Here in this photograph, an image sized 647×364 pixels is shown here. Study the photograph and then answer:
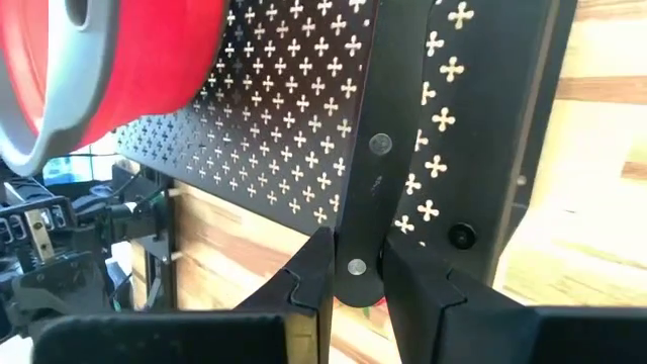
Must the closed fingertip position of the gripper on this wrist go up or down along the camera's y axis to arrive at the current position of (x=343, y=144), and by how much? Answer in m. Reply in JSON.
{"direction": "up", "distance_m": 0.034}

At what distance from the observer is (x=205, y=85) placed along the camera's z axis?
0.605 ft

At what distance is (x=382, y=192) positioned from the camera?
0.096 metres

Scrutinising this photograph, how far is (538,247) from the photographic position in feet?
0.744

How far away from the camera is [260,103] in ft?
0.522

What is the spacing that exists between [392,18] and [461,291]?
0.067m

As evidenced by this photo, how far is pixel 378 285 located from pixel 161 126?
193 millimetres

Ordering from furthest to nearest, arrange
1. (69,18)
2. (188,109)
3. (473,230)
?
(188,109)
(473,230)
(69,18)

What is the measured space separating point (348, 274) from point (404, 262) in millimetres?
28

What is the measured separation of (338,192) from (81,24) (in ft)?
0.321

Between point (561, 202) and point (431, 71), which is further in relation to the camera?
point (561, 202)

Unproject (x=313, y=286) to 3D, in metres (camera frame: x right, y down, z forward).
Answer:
(-0.003, 0.021, 0.066)

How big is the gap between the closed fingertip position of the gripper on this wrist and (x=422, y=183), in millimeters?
29

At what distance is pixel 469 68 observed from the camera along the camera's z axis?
0.100m

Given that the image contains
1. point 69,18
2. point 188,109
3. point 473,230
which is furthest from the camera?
point 188,109

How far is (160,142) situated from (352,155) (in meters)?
0.190

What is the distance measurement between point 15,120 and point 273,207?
6.14 inches

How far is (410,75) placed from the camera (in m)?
0.087

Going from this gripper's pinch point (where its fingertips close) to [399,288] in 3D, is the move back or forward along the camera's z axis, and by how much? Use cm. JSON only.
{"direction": "back", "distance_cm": 2.7}

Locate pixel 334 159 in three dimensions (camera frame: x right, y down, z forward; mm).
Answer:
(2, -10, 137)

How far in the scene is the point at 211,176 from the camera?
0.197 meters

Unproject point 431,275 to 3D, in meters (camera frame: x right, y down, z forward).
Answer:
(0.022, 0.020, 0.071)

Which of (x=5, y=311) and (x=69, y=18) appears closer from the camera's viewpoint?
(x=69, y=18)

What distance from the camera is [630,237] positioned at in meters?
0.196

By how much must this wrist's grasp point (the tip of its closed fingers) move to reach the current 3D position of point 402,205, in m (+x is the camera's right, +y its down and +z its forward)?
(0.016, -0.010, 0.012)

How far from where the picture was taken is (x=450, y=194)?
110 mm

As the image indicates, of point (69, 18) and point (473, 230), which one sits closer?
point (69, 18)
